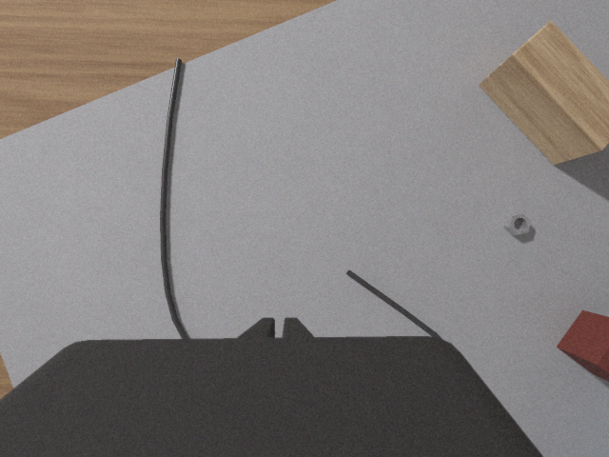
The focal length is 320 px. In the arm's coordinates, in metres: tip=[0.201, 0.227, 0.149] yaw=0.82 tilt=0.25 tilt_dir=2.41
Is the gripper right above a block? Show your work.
Block: at (553, 96)
Spot straight below the gripper: (290, 290)
Offset right in the picture ~ 0.154 m
Offset up in the picture ~ 0.114 m
Picture right, in the arm's axes = (cos(yaw), sin(yaw)) = (cos(0.82), sin(0.82)) = (0.682, 0.731)
Picture up, in the arm's axes = (-sin(yaw), cos(yaw)) = (-0.731, 0.682)
Move = offset right * picture right + offset up * picture up = 0.154 * (0.682, 0.731) + 0.114 * (-0.731, 0.682) = (0.022, 0.190) m
Target = tip + move = (0.201, 0.227) + (0.022, 0.190) = (0.223, 0.417) m
Length of the move = sqrt(0.022**2 + 0.190**2) = 0.191 m
Lined up (within 0.02 m)? 0.191 >= 0.02, so no
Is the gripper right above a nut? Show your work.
Nut: at (522, 224)
Spot straight below the gripper: (290, 290)
Offset right in the picture ~ 0.157 m
Offset up in the picture ~ 0.043 m
Picture right, in the arm's axes = (cos(yaw), sin(yaw)) = (cos(0.82), sin(0.82)) = (0.682, 0.731)
Picture up, in the arm's axes = (-sin(yaw), cos(yaw)) = (-0.731, 0.682)
Move = offset right * picture right + offset up * picture up = 0.157 * (0.682, 0.731) + 0.043 * (-0.731, 0.682) = (0.076, 0.144) m
Target = tip + move = (0.201, 0.227) + (0.076, 0.144) = (0.277, 0.371) m
Length of the move = sqrt(0.076**2 + 0.144**2) = 0.163 m
Lined up (within 0.02 m)? 0.163 >= 0.02, so no
